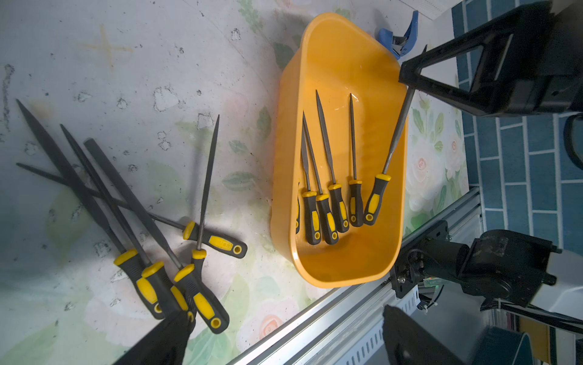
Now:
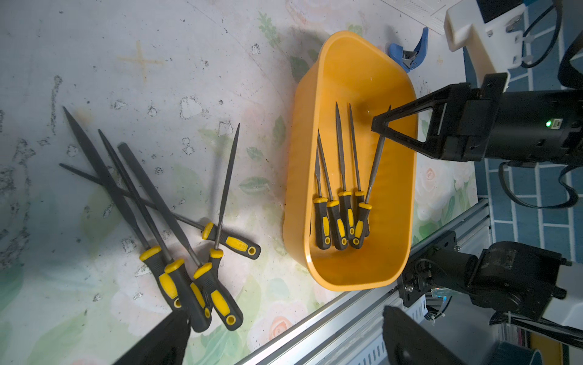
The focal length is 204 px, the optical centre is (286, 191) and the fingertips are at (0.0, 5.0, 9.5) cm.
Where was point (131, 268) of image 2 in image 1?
[106, 273]
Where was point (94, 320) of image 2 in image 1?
[67, 331]
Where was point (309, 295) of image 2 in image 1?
[300, 291]
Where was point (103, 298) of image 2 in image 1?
[75, 307]
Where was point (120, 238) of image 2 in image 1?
[92, 242]
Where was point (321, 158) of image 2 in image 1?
[309, 149]
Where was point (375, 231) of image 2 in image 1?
[366, 224]
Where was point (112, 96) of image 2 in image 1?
[75, 87]
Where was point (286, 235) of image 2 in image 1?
[273, 231]
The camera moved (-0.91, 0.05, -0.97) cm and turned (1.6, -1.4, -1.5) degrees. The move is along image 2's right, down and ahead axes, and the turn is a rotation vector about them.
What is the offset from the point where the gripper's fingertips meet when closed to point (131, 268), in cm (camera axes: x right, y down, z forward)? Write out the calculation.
Match in image 1: (106, 273)
Lens distortion: small
Without the rotation = (106, 273) rotated by (-1.6, 1.4, 1.5) degrees = (111, 273)
Parallax in x = 111 - 131 = -20 px
Pixels from centre = 111 - 286 = -175 px
Depth = (focal length * move right - pixels from centre * move ahead) / parallax = (204 * (-0.91) - (-175) * (-0.97)) / (-20) = (-185.64 - 169.75) / (-20) = -355.39 / (-20) = 17.8 cm
Right of the camera: about -13.5 cm
Down from the camera: about 6.2 cm
Offset = (right, down, depth) - fingertips = (-13.5, 6.2, 17.8) - (0.0, 5.0, 9.5) = (-13.5, 1.2, 8.3) cm
If I closed now, would that point be between the fingertips? no
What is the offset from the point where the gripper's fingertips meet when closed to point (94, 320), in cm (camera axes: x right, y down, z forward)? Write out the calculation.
Match in image 1: (67, 331)
Lens distortion: small
Without the rotation = (67, 331) rotated by (-1.6, 1.4, 1.5) degrees = (70, 330)
Parallax in x = 70 - 94 = -24 px
Pixels from centre = 70 - 286 = -216 px
Depth = (focal length * move right - pixels from centre * move ahead) / parallax = (204 * (-0.91) - (-216) * (-0.97)) / (-24) = (-185.64 - 209.52) / (-24) = -395.16 / (-24) = 16.5 cm
Right of the camera: about -15.6 cm
Down from the camera: about 9.8 cm
Offset = (right, down, depth) - fingertips = (-15.6, 9.8, 16.5) - (0.0, 5.0, 9.5) = (-15.6, 4.8, 7.0) cm
If I closed now, would that point be between the fingertips? no
